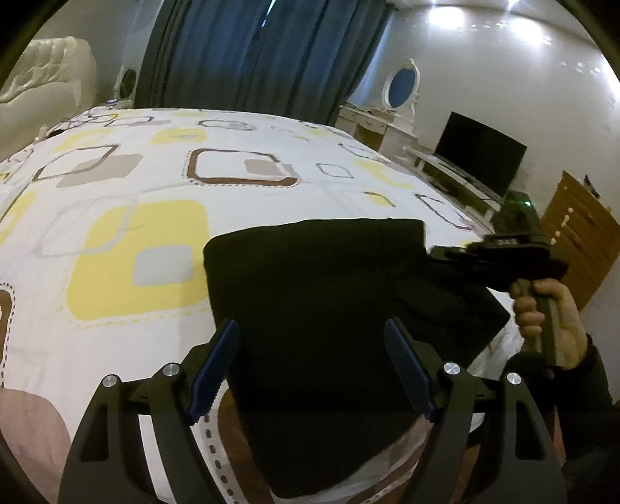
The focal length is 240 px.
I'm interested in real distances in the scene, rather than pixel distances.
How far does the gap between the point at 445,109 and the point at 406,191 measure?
6.648ft

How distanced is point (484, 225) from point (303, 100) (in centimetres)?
264.5

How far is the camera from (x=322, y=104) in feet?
9.13

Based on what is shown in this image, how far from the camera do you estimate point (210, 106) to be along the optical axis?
7.397ft

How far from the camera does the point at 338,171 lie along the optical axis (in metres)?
0.67

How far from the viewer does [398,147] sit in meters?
2.24

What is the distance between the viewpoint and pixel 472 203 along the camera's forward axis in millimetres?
1576

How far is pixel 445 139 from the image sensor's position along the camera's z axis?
1.77 metres

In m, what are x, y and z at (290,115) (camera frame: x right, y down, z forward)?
(-0.295, -1.900, 2.743)

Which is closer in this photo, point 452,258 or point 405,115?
point 452,258

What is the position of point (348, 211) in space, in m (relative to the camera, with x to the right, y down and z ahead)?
(0.070, -0.091, 0.454)

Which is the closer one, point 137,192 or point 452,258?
point 452,258

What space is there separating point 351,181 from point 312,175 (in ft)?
0.39

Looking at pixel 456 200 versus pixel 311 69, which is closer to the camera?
pixel 456 200

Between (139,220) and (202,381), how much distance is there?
0.940ft

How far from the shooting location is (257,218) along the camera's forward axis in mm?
338

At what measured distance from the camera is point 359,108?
2647 mm

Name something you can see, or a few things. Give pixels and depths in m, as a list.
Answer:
- bed (162,186): 0.337 m
